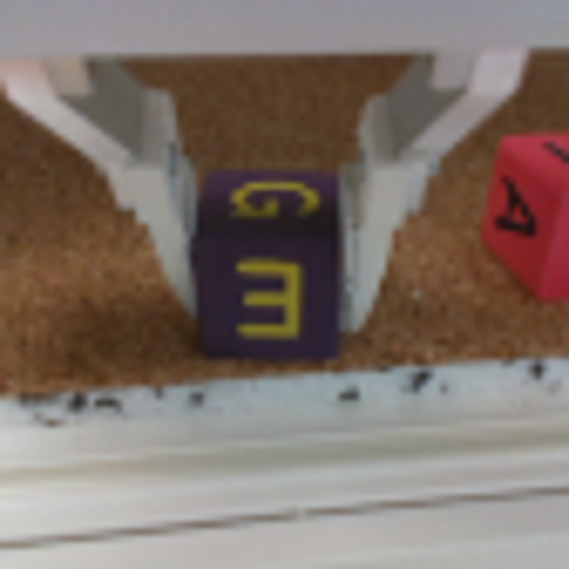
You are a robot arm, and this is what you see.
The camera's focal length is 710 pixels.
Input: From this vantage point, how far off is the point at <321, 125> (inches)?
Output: Roughly 13in from the viewpoint.
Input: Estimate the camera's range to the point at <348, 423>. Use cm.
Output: Estimated at 18cm.
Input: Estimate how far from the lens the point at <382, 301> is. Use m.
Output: Its depth is about 0.20m.
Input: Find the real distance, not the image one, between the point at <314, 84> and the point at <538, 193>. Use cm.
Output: 20cm or so.
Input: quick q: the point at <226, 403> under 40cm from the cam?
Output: yep
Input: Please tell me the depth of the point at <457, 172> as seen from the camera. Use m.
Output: I'd estimate 0.28m.
